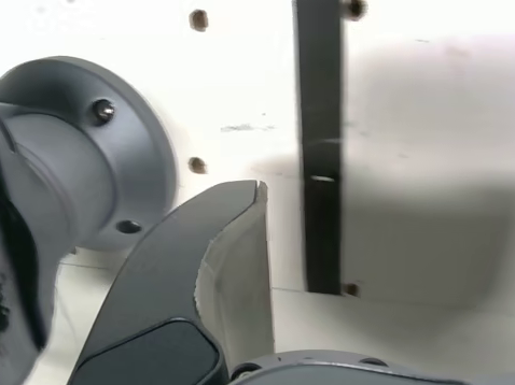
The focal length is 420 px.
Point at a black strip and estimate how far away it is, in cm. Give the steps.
Location: (321, 138)
Edge pixels: (300, 138), (342, 138)
Span in pixels = 342 - 300 = 42 px
Physical span ≈ 1.9 cm
Distance from the camera = focal length × physical span / span in pixels = 420 × 1.9 / 42 = 19.0 cm
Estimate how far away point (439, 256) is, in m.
0.202
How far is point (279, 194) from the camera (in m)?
0.207
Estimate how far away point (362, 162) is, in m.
0.189
